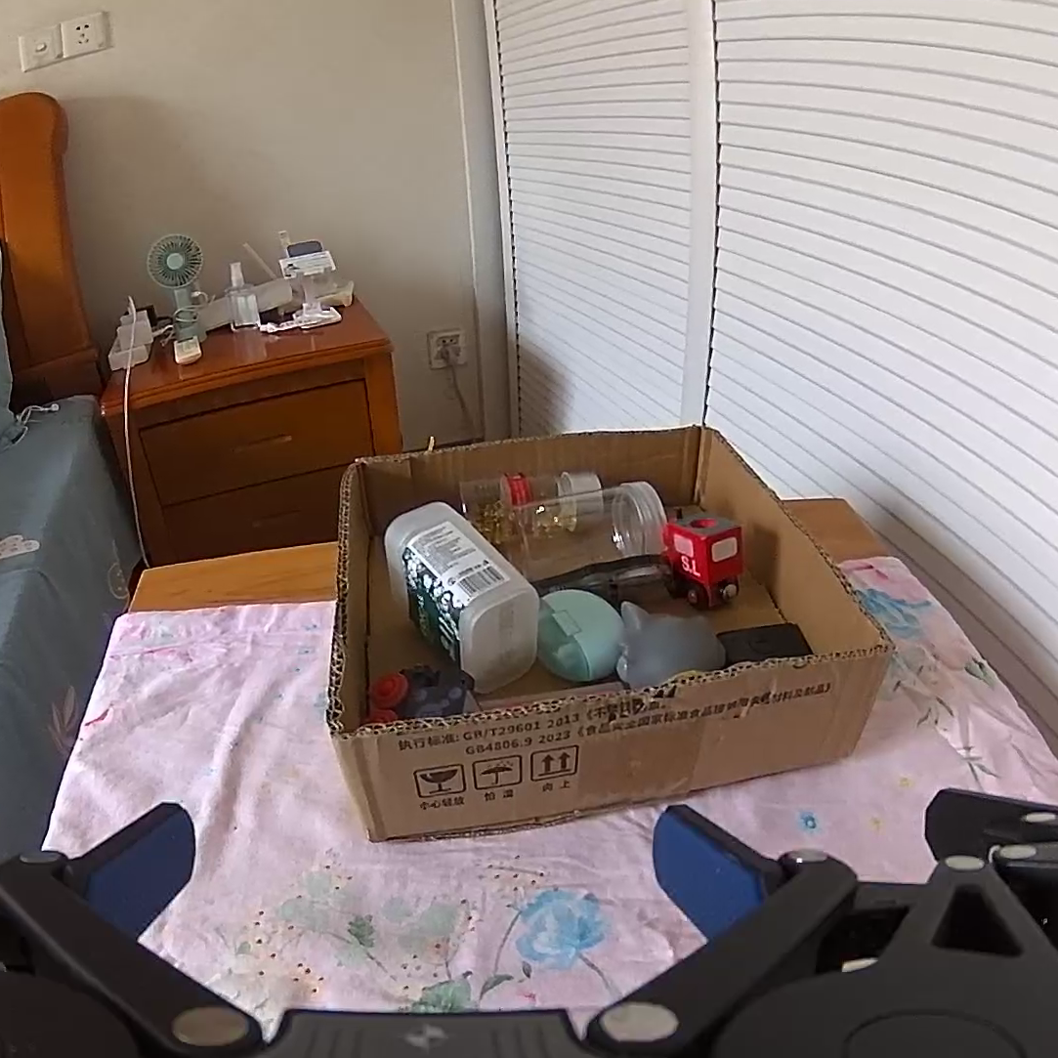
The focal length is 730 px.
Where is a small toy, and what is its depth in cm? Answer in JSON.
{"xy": [419, 693], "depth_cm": 33.2}
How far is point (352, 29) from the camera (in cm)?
105.7
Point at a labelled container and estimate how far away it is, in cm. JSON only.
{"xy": [463, 595], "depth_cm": 33.6}
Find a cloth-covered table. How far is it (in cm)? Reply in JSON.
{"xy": [277, 727], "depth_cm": 39.3}
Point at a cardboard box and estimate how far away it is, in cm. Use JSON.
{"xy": [629, 756], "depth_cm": 30.0}
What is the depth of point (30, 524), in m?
0.813
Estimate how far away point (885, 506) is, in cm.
56.3
